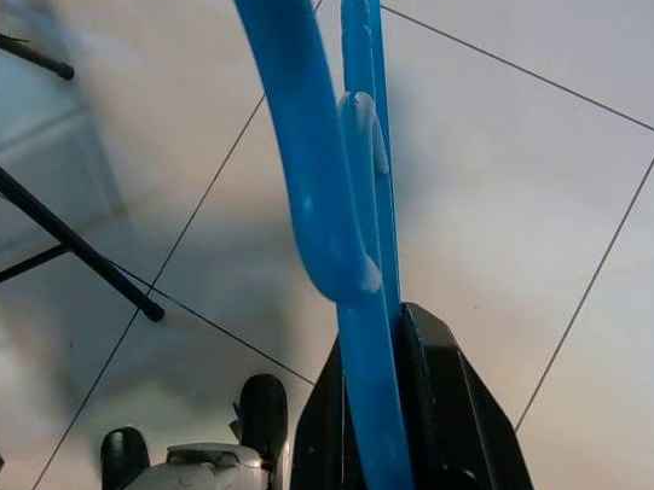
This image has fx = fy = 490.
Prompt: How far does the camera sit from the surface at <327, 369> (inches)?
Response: 3.2 inches

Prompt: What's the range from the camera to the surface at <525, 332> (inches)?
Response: 25.9 inches

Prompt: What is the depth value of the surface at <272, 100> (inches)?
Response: 2.2 inches

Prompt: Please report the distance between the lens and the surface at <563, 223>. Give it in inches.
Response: 26.8 inches

